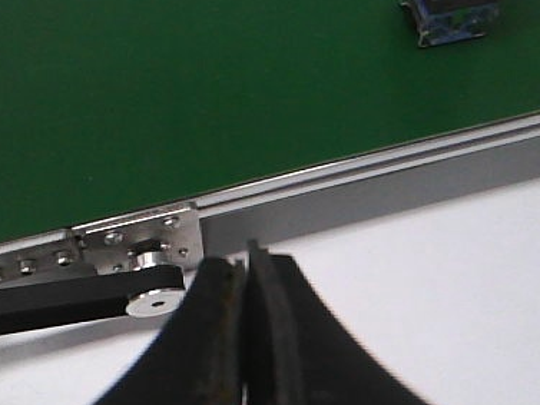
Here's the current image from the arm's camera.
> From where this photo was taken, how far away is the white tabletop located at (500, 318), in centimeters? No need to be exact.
Around 34 cm.
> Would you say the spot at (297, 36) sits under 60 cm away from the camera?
Yes
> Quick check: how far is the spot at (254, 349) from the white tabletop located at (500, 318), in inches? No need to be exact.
Around 11 in, point to point.
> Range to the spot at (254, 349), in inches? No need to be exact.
That's 4 in.
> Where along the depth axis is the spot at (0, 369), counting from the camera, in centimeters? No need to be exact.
The spot at (0, 369) sits about 33 cm away.
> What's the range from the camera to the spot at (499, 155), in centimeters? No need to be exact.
33 cm.
